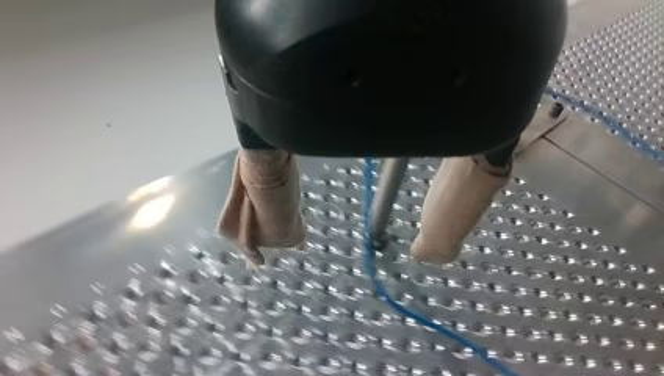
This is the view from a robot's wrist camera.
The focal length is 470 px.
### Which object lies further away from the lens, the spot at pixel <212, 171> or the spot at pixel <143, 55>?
spot at pixel <143, 55>

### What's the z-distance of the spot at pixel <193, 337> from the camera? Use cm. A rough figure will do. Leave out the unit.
23

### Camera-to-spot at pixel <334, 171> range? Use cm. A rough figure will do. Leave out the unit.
33

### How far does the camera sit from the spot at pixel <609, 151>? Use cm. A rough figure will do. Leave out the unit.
40

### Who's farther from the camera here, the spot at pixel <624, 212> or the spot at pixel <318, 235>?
spot at pixel <624, 212>

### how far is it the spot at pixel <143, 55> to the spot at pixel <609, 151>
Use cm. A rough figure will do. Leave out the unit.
40

